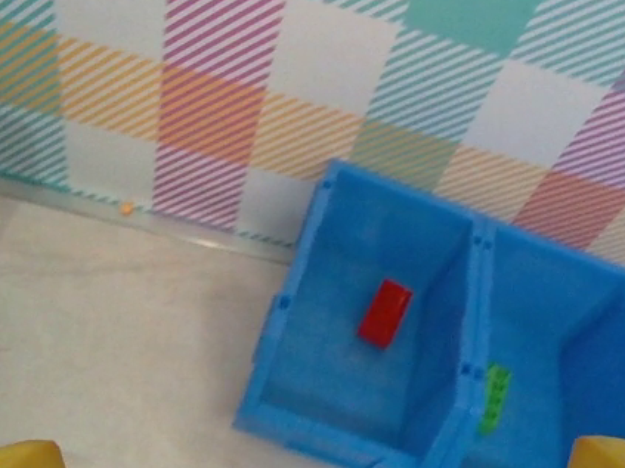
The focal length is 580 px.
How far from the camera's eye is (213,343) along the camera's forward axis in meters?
0.51

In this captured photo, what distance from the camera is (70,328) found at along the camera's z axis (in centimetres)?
48.6

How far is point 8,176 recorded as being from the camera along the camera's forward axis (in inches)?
23.17

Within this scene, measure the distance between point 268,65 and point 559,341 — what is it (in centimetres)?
40.2

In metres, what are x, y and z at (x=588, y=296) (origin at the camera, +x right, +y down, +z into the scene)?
(0.267, 0.060, 0.557)

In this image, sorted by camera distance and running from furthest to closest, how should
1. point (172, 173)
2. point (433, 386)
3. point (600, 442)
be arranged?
point (172, 173), point (433, 386), point (600, 442)

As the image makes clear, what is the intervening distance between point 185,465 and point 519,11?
1.376 feet

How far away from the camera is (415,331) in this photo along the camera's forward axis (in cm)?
56.6

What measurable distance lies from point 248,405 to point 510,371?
28.5 centimetres

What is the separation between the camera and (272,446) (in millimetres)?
464

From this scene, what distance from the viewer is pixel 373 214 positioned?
55.2 centimetres

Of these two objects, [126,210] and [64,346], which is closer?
[64,346]

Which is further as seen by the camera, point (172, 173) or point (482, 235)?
point (172, 173)

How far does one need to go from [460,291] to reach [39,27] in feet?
1.33

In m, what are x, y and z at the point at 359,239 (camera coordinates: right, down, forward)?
(0.047, 0.006, 0.579)

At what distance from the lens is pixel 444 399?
427 millimetres

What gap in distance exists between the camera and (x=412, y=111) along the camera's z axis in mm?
494

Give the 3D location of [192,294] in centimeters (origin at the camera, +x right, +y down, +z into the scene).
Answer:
(-11.1, 5.7, 53.9)

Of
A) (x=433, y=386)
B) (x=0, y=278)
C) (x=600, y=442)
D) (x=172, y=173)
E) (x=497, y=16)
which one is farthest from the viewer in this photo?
(x=172, y=173)

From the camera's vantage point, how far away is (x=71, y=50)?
1.579 ft

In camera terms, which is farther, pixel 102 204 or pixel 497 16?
pixel 102 204

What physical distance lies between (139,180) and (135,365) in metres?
0.19

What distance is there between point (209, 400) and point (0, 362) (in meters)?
0.17
